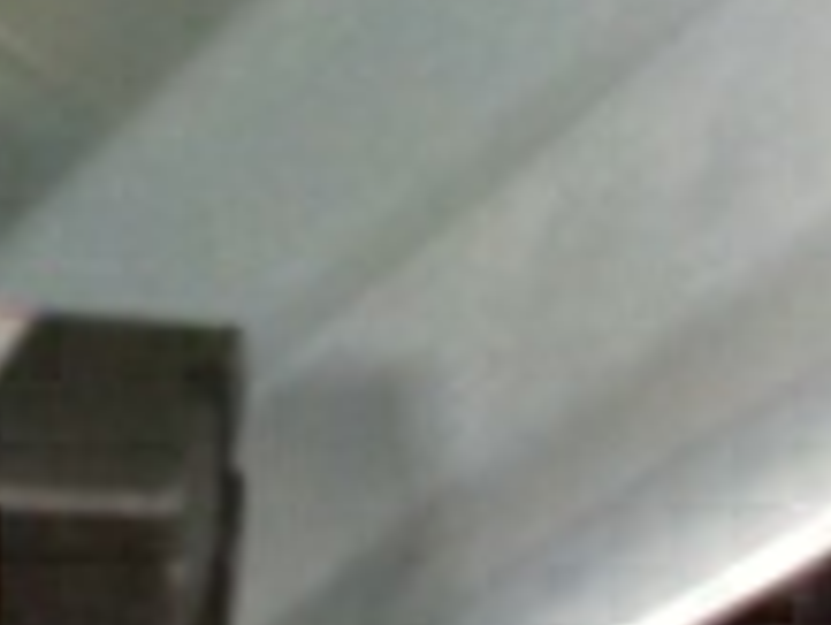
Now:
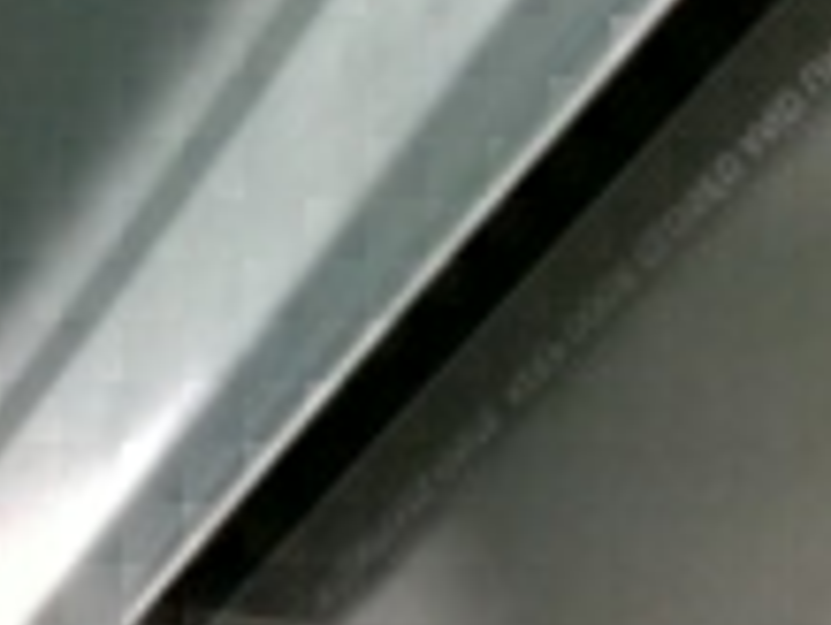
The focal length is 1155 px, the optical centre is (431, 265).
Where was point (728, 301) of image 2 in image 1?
out of view
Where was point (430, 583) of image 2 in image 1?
out of view
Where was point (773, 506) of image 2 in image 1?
out of view
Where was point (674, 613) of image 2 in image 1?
out of view
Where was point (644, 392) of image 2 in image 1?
out of view
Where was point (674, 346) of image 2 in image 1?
out of view
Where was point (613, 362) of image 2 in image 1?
out of view
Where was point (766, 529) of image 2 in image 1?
out of view
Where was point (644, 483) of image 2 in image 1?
out of view
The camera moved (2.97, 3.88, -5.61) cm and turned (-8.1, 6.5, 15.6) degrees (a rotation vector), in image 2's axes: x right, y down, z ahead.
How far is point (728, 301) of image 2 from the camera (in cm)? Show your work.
In image 1: out of view, so can't triangulate
Depth by eye ≈ 16.7 cm
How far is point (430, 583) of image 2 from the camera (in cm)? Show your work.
In image 1: out of view, so can't triangulate
Depth by eye ≈ 19.7 cm
